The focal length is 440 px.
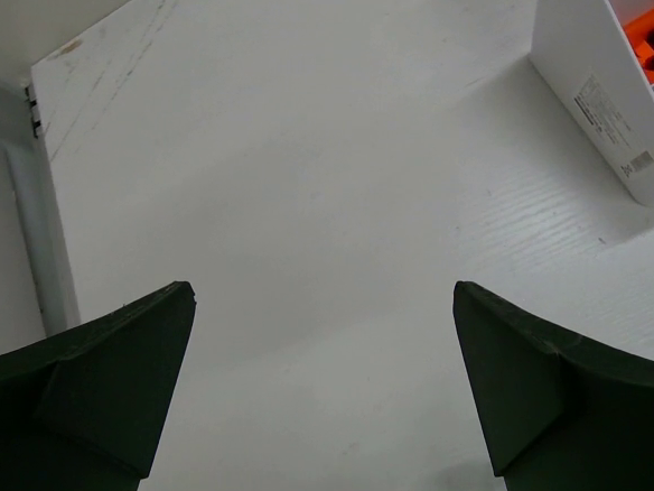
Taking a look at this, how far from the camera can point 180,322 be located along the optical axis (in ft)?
0.470

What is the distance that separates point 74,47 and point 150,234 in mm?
246

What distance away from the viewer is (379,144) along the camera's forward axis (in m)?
0.345

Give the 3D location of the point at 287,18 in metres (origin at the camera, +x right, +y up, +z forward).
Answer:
(-0.036, 0.206, 0.395)

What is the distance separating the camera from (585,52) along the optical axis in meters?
0.243

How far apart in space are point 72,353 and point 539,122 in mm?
320

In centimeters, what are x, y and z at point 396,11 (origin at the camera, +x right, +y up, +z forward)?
(5.9, 19.5, 36.2)

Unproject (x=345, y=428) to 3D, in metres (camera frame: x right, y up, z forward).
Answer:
(0.013, -0.131, 0.313)

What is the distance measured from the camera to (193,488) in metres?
0.340

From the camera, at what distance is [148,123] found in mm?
423

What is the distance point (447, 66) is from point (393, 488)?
312mm

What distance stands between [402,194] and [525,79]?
12.4 cm

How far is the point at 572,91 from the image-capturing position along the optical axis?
0.927 ft

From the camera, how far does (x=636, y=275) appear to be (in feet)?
0.897

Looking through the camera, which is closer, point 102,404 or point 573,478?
point 573,478

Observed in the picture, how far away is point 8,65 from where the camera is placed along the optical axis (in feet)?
1.575

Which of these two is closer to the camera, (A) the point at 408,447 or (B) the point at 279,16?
(A) the point at 408,447

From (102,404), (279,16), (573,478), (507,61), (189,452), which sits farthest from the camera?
(279,16)

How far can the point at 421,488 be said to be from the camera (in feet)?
0.952

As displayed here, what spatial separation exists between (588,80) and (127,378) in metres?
0.286

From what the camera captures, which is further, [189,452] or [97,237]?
[97,237]

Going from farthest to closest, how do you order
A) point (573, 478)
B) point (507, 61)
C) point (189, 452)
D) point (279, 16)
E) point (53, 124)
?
1. point (53, 124)
2. point (279, 16)
3. point (189, 452)
4. point (507, 61)
5. point (573, 478)

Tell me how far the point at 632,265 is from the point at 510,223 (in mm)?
79
